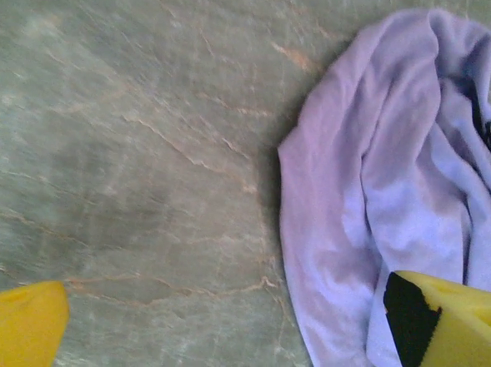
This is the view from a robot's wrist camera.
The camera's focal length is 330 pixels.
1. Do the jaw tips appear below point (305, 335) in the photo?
No.
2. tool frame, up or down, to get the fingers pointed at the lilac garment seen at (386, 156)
For pointing at the lilac garment seen at (386, 156), the required vertical shift in the gripper's frame is down.
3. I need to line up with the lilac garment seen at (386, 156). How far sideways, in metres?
0.123 metres right.
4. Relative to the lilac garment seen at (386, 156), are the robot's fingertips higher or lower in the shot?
The robot's fingertips are lower in the shot.
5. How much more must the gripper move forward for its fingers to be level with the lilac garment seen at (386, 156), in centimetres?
The lilac garment seen at (386, 156) is 16.0 centimetres ahead.
